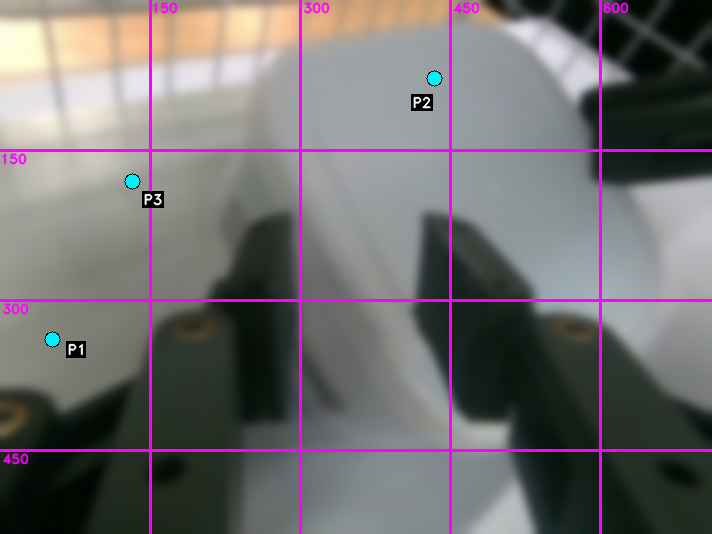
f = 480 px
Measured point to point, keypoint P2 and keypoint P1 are 148 millimetres apart.
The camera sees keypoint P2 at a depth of 165 millimetres.
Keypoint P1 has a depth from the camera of 141 millimetres.
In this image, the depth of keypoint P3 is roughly 192 millimetres.
